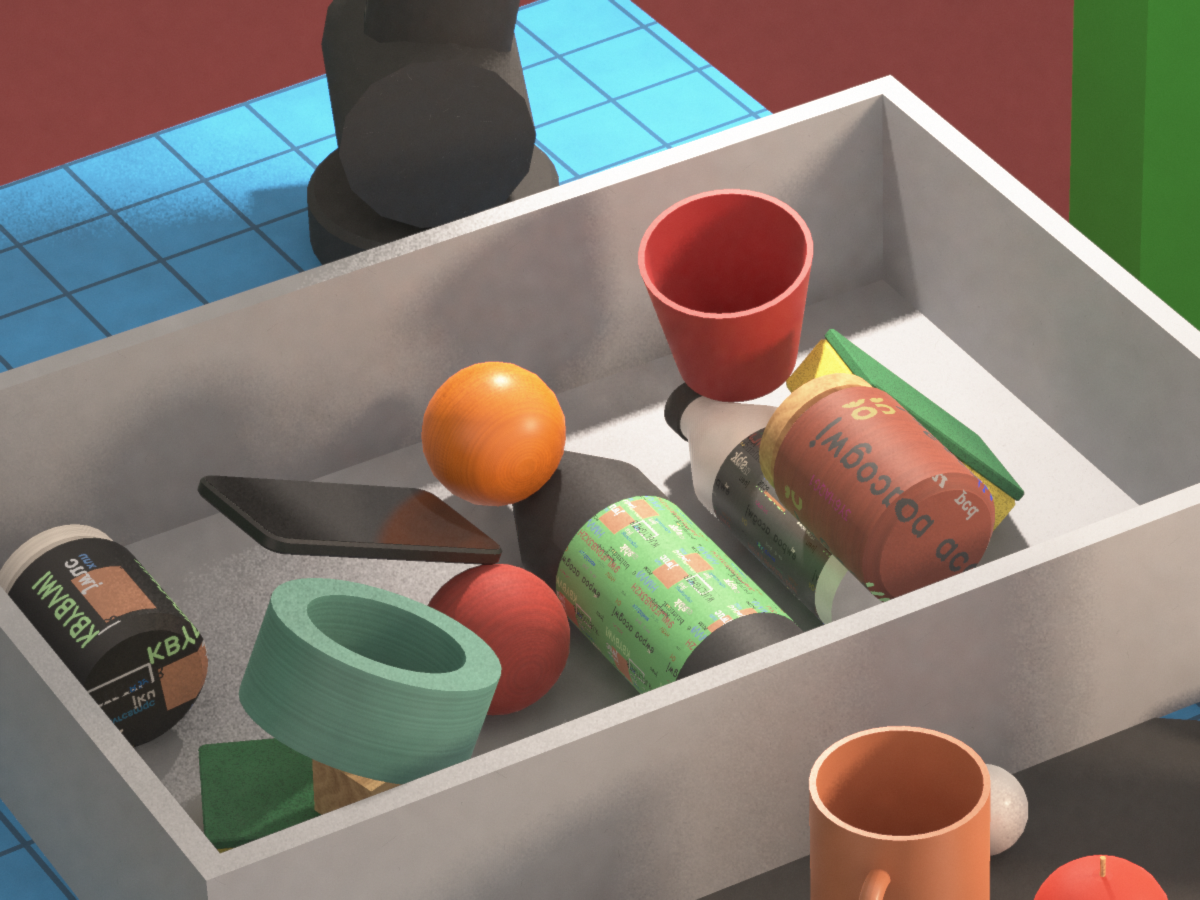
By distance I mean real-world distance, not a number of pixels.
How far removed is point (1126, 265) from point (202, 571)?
127.0 centimetres

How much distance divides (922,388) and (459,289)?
9.94 inches

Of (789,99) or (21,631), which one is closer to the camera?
(21,631)

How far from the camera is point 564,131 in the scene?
121.24 inches

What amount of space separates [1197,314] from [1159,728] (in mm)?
1314

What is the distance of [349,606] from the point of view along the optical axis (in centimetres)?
251.4

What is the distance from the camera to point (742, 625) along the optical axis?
2573mm

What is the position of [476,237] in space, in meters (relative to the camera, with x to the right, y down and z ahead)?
(-0.063, -0.108, 2.783)

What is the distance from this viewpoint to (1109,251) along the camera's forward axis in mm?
3881

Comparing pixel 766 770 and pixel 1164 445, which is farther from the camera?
pixel 1164 445

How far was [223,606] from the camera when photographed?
272.4cm

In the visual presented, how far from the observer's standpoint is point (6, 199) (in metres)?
3.040

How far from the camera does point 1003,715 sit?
2.577 meters

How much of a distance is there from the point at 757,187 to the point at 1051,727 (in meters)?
0.399

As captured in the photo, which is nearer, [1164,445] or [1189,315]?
[1164,445]

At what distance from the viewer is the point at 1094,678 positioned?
2.596 metres

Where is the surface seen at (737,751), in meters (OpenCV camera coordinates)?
(0.062, 0.137, 2.498)
